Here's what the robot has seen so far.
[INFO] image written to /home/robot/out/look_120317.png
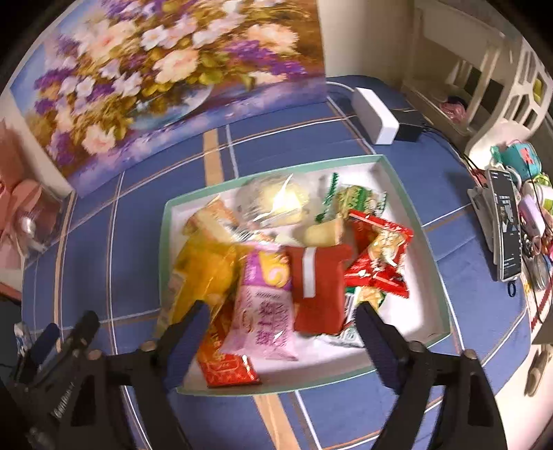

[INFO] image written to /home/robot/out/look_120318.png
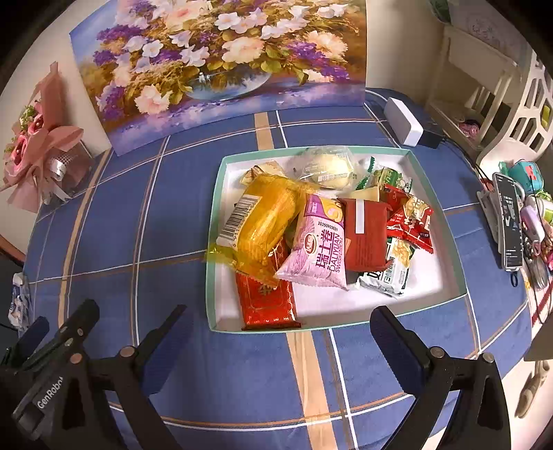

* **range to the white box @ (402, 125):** 29.6cm
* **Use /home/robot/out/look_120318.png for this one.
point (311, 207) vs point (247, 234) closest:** point (247, 234)
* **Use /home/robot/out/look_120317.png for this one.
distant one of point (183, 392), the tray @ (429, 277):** the tray @ (429, 277)
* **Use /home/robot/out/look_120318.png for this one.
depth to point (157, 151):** 35.8cm
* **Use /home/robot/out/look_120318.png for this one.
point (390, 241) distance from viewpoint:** 20.5cm
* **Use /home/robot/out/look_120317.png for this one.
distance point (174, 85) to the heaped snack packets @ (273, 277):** 33.9cm
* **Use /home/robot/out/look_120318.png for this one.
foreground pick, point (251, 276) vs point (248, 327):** point (251, 276)
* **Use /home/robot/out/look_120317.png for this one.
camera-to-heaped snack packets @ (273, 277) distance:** 16.8cm
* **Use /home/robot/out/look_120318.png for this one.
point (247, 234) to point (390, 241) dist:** 14.9cm
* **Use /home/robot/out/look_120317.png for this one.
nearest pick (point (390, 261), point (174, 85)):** point (390, 261)
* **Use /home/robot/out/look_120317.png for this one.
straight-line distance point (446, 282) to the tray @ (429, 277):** 4.2cm
